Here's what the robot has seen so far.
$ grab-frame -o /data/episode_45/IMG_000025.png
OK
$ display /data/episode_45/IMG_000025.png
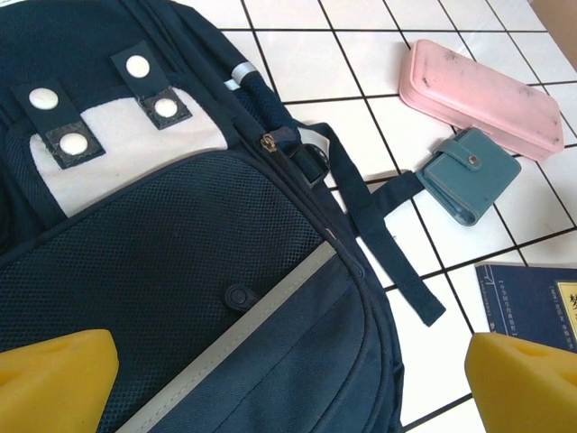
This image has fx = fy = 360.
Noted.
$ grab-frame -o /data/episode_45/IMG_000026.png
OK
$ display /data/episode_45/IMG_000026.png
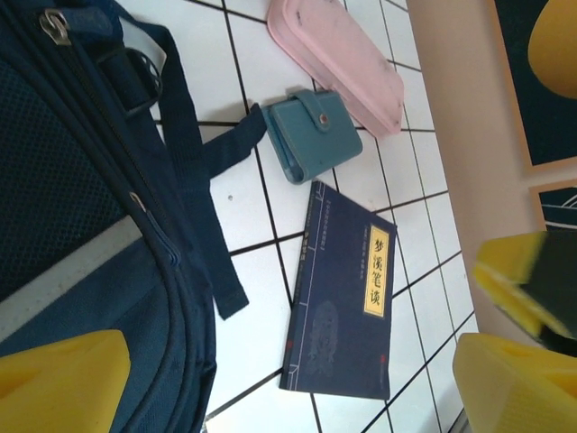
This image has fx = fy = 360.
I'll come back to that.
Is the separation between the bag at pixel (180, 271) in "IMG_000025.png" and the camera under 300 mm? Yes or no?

Yes

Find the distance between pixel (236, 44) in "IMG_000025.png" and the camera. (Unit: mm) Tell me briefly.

Somewhere near 368 mm.

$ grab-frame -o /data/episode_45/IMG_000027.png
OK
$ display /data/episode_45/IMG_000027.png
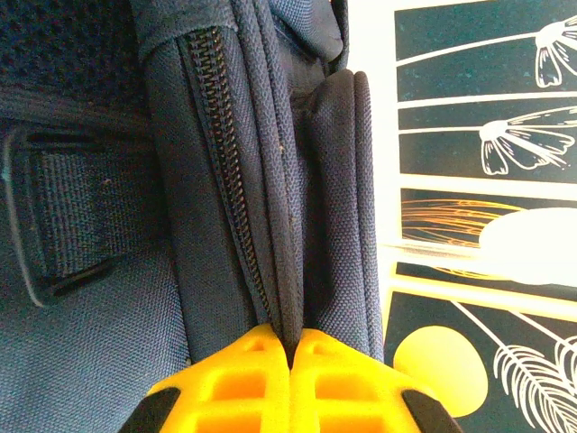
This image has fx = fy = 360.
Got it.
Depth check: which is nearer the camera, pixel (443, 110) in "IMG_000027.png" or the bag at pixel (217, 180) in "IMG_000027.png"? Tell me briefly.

That's the bag at pixel (217, 180) in "IMG_000027.png".

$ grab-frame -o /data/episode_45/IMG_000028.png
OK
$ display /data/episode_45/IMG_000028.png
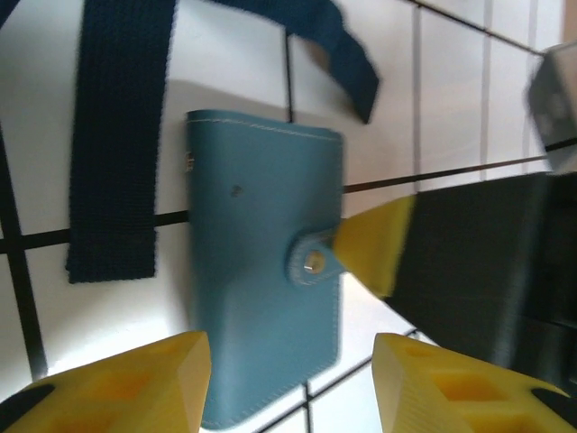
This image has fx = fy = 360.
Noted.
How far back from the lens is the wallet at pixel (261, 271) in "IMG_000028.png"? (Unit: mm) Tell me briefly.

Estimated at 128 mm.

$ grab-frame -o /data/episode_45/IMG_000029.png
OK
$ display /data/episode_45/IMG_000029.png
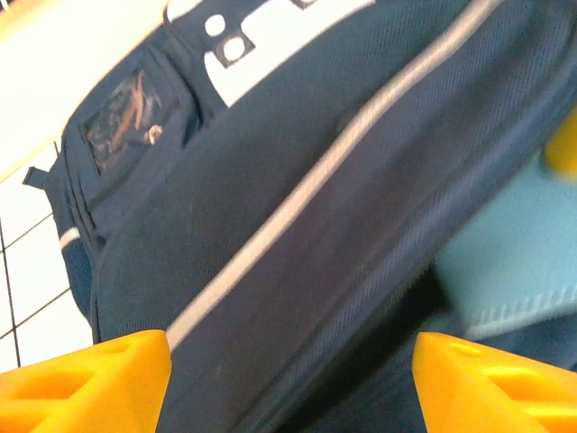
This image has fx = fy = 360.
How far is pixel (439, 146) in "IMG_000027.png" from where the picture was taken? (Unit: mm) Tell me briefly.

Pixel (439, 146) in "IMG_000027.png" sits about 576 mm away.

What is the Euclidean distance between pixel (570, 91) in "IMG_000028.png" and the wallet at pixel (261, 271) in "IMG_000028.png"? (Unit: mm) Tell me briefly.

The distance is about 133 mm.

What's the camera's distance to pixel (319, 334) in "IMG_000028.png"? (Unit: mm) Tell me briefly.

It's 154 mm away.

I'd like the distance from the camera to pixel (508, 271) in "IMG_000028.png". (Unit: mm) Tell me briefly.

Somewhere near 95 mm.

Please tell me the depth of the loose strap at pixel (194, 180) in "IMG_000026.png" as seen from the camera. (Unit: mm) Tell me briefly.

Somewhere near 242 mm.

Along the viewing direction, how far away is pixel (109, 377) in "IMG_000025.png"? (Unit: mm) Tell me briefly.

Approximately 92 mm.

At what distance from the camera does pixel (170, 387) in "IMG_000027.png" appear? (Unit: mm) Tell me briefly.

It's about 64 mm away.

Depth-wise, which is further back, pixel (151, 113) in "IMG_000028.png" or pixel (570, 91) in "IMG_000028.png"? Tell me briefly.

Looks like pixel (570, 91) in "IMG_000028.png".

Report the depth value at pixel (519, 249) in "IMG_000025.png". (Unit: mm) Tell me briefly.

It's roughly 364 mm from the lens.

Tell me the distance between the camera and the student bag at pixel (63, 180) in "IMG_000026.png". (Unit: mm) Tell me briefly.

I'd estimate 129 mm.

